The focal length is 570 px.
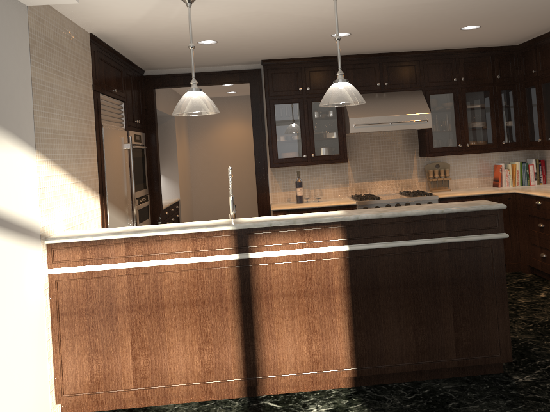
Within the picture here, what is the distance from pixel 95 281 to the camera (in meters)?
3.55

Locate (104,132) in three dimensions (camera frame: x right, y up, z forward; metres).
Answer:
(-1.46, 0.64, 4.87)

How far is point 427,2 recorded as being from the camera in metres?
4.16

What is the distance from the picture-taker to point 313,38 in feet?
17.3

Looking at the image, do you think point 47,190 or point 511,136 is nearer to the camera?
point 47,190

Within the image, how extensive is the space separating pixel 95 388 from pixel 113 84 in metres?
2.83

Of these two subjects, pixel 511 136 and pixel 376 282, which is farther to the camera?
pixel 511 136

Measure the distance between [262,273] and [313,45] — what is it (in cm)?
299

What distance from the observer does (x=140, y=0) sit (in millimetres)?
3679

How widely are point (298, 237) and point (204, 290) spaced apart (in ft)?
2.16

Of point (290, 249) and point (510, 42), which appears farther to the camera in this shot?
point (510, 42)

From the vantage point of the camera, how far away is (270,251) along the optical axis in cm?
355

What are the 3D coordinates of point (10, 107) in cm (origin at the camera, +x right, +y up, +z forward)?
(-143, 53, 306)

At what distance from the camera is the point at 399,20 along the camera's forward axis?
15.6 ft

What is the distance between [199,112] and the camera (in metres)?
3.88

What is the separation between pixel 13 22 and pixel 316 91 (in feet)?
12.7

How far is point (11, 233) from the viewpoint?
305cm

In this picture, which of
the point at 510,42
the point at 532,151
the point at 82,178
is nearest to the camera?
the point at 82,178

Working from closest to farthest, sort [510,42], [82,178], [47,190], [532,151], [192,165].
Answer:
1. [47,190]
2. [82,178]
3. [510,42]
4. [532,151]
5. [192,165]

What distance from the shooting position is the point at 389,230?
3.57 metres

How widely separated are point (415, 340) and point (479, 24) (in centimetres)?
312

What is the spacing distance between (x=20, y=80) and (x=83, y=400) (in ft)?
6.37

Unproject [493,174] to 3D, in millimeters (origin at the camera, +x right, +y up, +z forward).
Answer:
(2685, 376, 6850)
